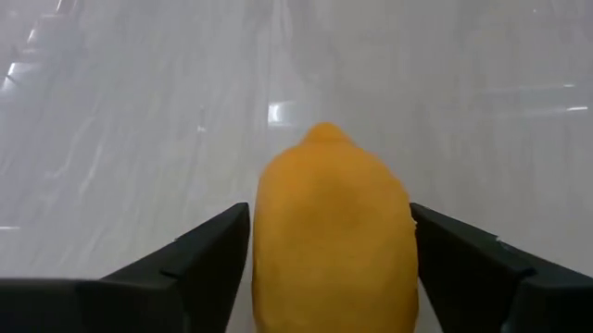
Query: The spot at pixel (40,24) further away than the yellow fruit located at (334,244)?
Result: Yes
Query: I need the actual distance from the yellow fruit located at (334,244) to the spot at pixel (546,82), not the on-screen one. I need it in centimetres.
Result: 13.5 cm
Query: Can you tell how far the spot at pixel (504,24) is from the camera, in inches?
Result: 5.9 in
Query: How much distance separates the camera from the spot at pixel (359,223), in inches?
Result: 2.9 in
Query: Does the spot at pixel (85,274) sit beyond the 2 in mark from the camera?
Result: Yes
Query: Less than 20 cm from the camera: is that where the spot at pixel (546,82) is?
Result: Yes
